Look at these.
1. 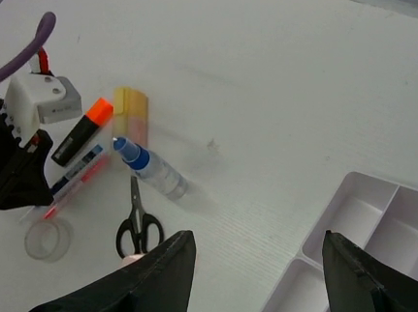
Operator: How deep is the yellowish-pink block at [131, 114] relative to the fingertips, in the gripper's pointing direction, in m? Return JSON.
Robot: {"result_m": 0.31}
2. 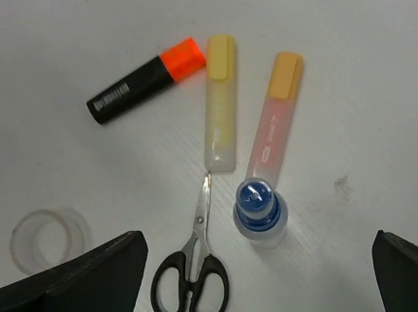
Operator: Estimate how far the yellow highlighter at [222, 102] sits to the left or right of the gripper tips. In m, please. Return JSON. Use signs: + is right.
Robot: {"right_m": -0.03}
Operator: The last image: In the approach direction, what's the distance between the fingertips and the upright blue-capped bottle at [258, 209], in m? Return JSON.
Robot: {"result_m": 0.02}
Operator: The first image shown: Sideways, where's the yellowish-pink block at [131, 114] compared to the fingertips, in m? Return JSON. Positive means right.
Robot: {"right_m": -0.16}
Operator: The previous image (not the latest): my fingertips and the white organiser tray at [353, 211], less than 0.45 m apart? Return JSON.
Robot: {"result": true}
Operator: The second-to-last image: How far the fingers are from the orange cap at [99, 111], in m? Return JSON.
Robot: {"result_m": 0.43}
